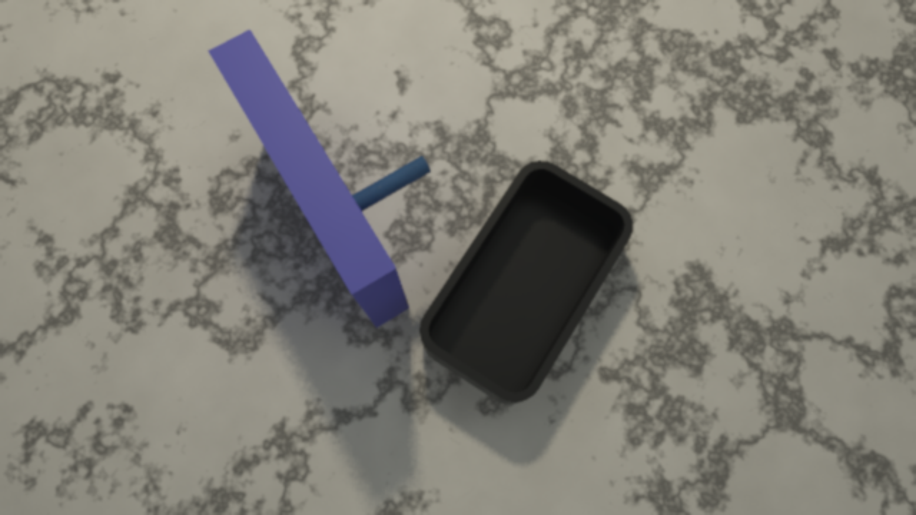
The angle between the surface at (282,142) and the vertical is 90 deg.
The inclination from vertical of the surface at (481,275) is 90 deg.
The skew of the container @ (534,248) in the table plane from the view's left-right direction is 57 deg.
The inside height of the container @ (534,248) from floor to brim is 1.2 in.
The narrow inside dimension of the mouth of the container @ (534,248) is 2.5 in.
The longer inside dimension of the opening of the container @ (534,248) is 4.6 in.
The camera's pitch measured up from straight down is 14 deg.
